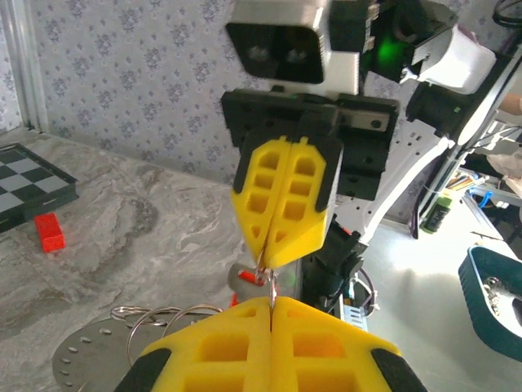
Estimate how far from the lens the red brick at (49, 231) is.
20.0 inches
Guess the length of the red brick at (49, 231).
2.6 inches
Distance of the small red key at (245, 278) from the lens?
6.6 inches
